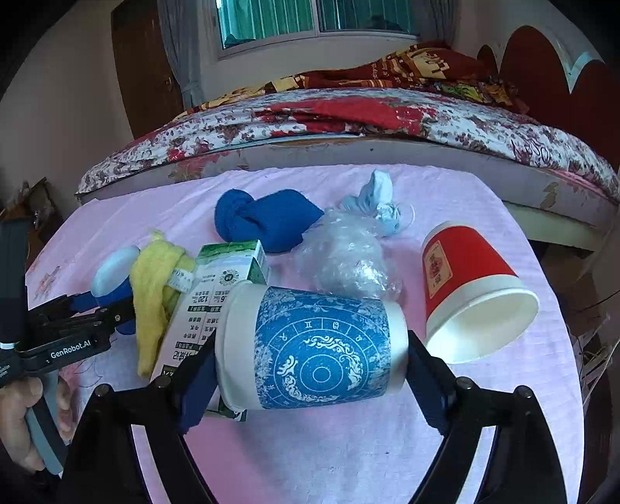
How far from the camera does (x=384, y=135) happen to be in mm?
364

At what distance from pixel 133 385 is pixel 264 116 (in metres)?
0.461

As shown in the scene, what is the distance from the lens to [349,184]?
0.305 m

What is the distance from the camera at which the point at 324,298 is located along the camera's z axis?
0.116 metres

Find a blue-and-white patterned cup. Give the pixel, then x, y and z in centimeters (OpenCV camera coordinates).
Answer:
(314, 345), at (0.1, 3.3, 9.7)

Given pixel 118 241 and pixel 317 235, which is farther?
pixel 118 241

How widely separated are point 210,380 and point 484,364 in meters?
0.167

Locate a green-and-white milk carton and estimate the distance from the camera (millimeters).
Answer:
(209,302), 145 millimeters

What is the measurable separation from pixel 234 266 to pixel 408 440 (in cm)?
16.2

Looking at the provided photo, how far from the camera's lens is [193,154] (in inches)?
16.76

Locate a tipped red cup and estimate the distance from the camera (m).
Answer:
(469, 287), 0.100 m

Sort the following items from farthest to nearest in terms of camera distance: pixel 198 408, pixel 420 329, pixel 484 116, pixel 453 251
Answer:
pixel 484 116 > pixel 420 329 > pixel 453 251 > pixel 198 408

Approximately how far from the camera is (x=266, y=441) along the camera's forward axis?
11.3 centimetres

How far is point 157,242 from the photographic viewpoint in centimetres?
15.4

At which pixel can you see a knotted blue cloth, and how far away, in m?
(267, 221), 0.209 m

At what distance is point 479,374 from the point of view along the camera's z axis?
11.9cm

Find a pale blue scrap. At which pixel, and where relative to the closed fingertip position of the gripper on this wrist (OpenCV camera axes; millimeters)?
(380, 202), offset (64, -100, 89)

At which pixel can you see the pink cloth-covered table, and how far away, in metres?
(349, 458), 0.102 metres

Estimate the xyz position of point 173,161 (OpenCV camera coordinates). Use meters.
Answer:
(-0.320, -0.246, 0.441)

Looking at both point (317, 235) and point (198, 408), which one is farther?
point (317, 235)

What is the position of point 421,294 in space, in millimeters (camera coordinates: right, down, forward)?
(85, 21, 172)

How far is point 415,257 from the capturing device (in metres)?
0.199

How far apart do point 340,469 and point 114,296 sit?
0.678ft
